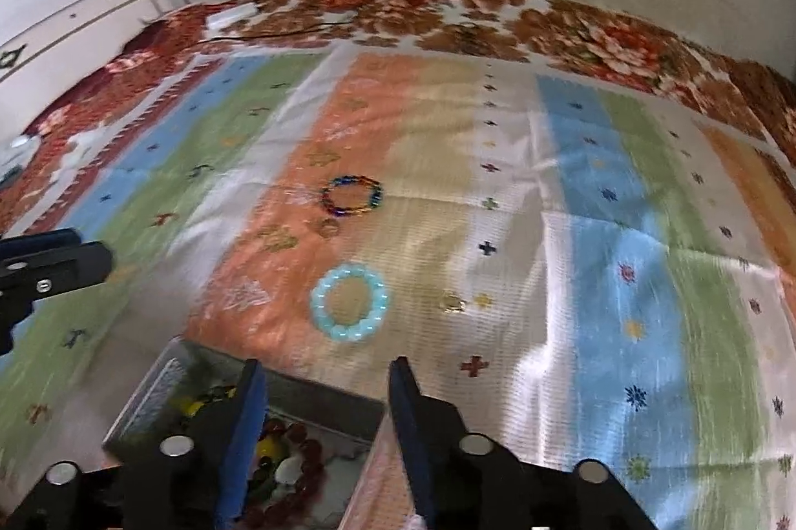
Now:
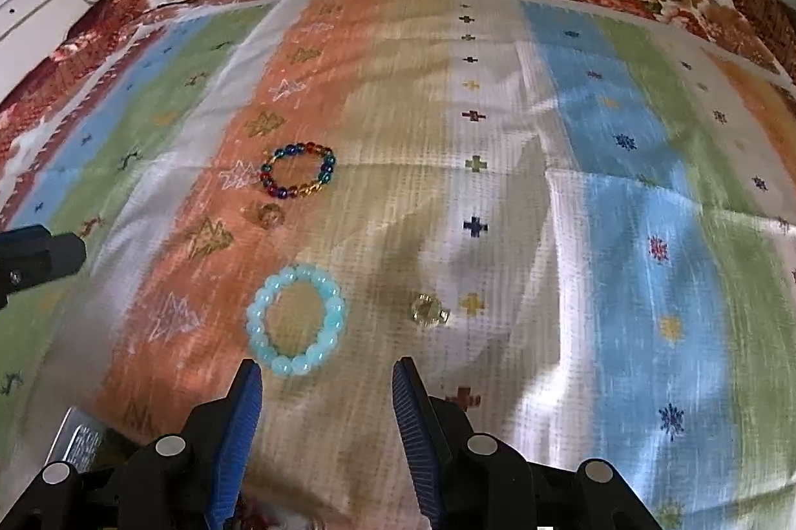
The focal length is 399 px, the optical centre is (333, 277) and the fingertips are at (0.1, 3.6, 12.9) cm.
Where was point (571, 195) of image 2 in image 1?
[560, 231]
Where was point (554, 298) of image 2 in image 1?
[543, 299]
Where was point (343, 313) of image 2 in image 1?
[387, 300]
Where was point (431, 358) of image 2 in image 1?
[453, 335]
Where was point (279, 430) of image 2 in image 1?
[335, 379]
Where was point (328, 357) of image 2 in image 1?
[375, 329]
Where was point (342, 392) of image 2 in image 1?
[385, 354]
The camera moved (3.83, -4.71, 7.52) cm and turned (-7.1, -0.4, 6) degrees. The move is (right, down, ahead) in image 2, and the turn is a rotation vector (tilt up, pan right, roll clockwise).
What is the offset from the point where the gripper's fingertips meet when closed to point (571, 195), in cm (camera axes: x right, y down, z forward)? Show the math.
Same point in image 1: (560, 231)
Lens distortion: significant, but it mostly cancels in the depth
Without the rotation = (560, 231) rotated by (7.1, 0.4, -6) degrees = (561, 155)
Parallax in y = 155 - 195 = -40 px
Pixels from centre = 155 - 277 = -122 px
Depth = (focal length · move down - pixels from centre · move ahead) / parallax = (399 · (-4.71) - (-122) · 7.52) / (-40) = (-1879.29 - (-917.44)) / (-40) = -961.85 / (-40) = 24.0 cm
Right of the camera ≈ 16.7 cm
Down from the camera ≈ -5.7 cm
Offset = (right, down, depth) - fingertips = (16.7, -5.7, 24.0) - (0.1, 3.6, 12.9) = (16.6, -9.3, 11.1) cm
Between the fingers? no
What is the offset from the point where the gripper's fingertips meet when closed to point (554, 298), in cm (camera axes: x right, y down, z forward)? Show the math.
Same point in image 1: (543, 299)
Lens distortion: significant, but it mostly cancels in the depth
Without the rotation = (543, 299) rotated by (7.1, 0.4, -6) degrees = (546, 227)
Parallax in y = 227 - 298 = -71 px
Pixels from centre = 227 - 277 = -50 px
Depth = (focal length · move down - pixels from centre · move ahead) / parallax = (399 · (-4.71) - (-50) · 7.52) / (-71) = (-1879.29 - (-376)) / (-71) = -1503.29 / (-71) = 21.2 cm
Right of the camera ≈ 13.2 cm
Down from the camera ≈ 1.3 cm
Offset = (right, down, depth) - fingertips = (13.2, 1.3, 21.2) - (0.1, 3.6, 12.9) = (13.1, -2.3, 8.3) cm
Between the fingers? no
